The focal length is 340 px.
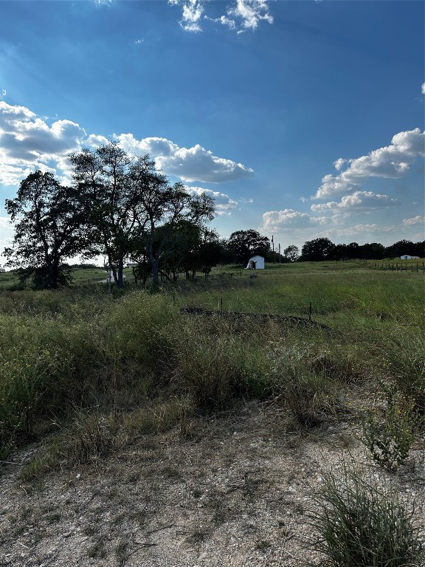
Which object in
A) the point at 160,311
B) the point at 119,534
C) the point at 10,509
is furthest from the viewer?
the point at 160,311

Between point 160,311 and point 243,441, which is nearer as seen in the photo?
point 243,441

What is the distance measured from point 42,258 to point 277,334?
32388 mm

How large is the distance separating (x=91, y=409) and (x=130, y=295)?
178 inches

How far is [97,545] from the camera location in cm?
247

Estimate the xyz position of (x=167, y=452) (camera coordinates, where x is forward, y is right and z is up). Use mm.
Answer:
(3609, -476, -1767)

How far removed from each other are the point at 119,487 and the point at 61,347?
3416 millimetres

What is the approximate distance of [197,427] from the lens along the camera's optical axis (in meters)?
4.06

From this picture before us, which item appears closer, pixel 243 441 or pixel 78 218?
pixel 243 441

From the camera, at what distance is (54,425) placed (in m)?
4.61

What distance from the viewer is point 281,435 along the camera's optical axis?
12.0 ft

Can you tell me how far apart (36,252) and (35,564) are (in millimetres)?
34991

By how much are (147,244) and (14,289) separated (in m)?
14.1

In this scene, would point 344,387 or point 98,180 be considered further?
point 98,180

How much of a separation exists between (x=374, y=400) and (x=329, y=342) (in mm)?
1993

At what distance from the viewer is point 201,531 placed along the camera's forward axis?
2475 millimetres

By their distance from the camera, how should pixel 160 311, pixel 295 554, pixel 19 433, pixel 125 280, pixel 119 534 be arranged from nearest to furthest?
pixel 295 554, pixel 119 534, pixel 19 433, pixel 160 311, pixel 125 280

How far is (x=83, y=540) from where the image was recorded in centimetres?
255

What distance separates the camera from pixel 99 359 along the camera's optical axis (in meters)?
6.10

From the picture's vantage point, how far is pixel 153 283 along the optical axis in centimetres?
3088

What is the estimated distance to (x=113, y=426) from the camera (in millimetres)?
4145

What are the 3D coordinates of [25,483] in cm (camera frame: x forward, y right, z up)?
(342, -186, -199)

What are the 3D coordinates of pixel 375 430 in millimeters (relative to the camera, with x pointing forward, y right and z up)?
(2992, 1420, -1273)
